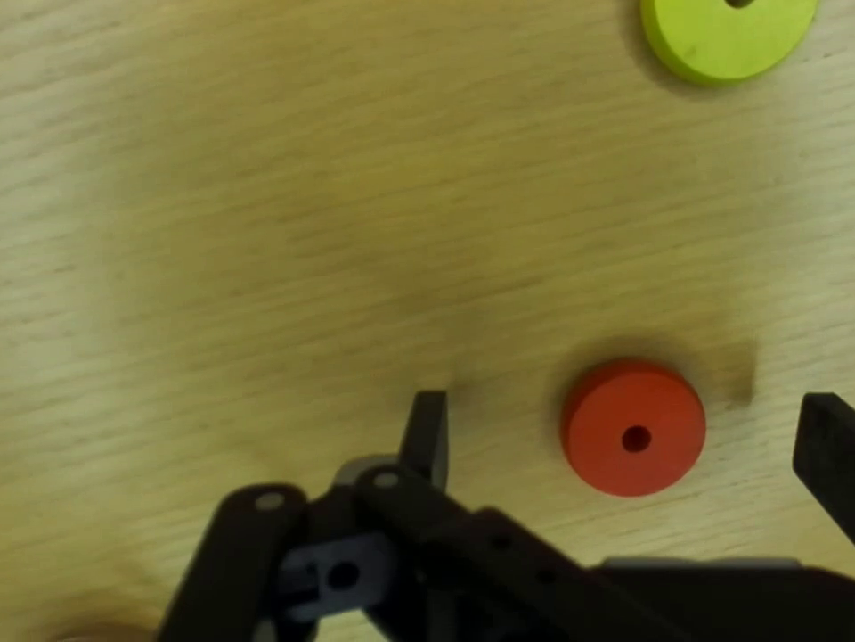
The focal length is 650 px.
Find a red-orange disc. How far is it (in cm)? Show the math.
Pixel: (635, 411)
Opposite edges: (562, 428), (704, 428)
Span in the image = 704 - 562 = 142 px
Actual span ≈ 3.7 cm
Distance from the camera = focal length × actual span / span in the image = 650 × 3.7 / 142 = 16.9 cm
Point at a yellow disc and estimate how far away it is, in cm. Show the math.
Pixel: (722, 41)
Opposite edges: (649, 42), (799, 42)
Span in the image = 799 - 649 = 150 px
Actual span ≈ 3.1 cm
Distance from the camera = focal length × actual span / span in the image = 650 × 3.1 / 150 = 13.4 cm
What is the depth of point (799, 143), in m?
0.16
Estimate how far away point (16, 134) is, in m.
0.14
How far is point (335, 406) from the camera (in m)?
0.17
